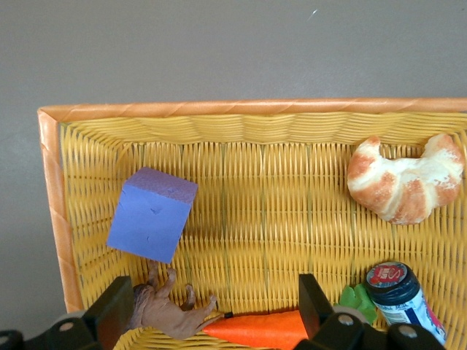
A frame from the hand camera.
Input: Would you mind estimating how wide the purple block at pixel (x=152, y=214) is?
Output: about 5.8 centimetres
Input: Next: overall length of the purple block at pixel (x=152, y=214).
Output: about 8.2 centimetres
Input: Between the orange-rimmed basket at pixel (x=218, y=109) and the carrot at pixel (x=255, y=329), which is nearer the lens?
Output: the orange-rimmed basket
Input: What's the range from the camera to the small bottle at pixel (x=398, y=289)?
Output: about 27.0 centimetres
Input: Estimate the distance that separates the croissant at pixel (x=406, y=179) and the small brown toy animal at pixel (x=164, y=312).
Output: about 26.1 centimetres
